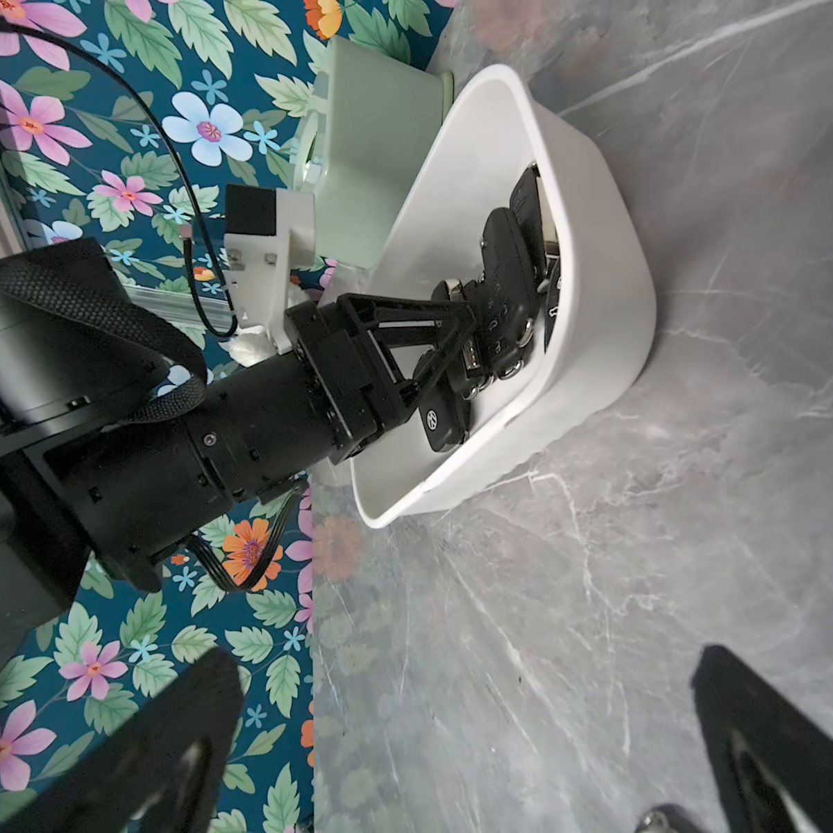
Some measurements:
**Question:** What's the z-distance of the white storage box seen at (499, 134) from the camera? Tell me briefly.
**Answer:** Estimated at 24.2 centimetres.

**Question:** how much do i slide the jaws over and up or down so they're lined up on the white storage box
Tell me briefly.
**Answer:** About 2.2 centimetres right and 9.7 centimetres up.

